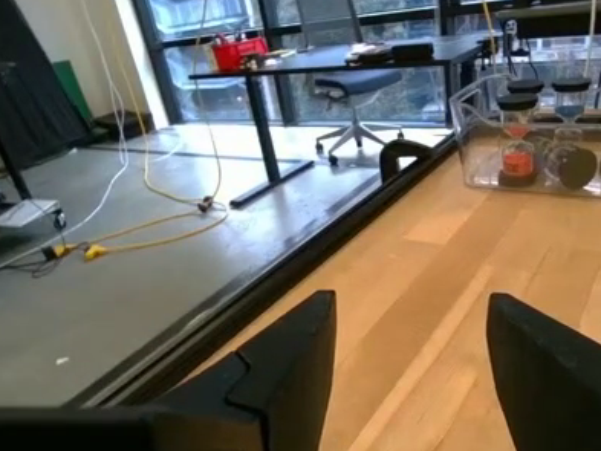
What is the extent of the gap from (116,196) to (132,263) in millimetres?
1211

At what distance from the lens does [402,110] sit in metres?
3.674

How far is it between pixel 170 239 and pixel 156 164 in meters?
1.614

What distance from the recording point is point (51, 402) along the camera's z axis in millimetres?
1759

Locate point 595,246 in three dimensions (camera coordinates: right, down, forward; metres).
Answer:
(0.269, 0.020, 0.420)

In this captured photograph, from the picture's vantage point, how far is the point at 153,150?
4.715 m

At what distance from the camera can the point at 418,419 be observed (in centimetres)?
29.6

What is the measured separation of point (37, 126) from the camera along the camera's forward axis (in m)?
4.743

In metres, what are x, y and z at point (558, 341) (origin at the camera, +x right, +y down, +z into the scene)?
(0.042, 0.019, 0.075)

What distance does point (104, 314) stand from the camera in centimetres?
223.2

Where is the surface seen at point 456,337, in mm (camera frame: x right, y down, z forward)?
(115, 82, 354)

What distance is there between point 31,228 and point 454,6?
3151 millimetres

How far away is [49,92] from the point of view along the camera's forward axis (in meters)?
4.901

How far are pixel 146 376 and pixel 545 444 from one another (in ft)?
1.106

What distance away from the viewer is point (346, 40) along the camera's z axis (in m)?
3.401

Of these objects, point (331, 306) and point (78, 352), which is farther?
point (78, 352)

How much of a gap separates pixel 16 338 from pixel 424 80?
9.360 ft

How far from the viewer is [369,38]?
3809mm

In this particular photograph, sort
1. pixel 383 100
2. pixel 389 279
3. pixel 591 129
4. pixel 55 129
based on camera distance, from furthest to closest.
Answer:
1. pixel 55 129
2. pixel 383 100
3. pixel 591 129
4. pixel 389 279

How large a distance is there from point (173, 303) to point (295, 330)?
2196 mm

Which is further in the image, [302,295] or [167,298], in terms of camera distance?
[167,298]

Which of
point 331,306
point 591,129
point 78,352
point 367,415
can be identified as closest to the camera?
point 331,306

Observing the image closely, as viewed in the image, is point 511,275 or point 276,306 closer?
point 511,275
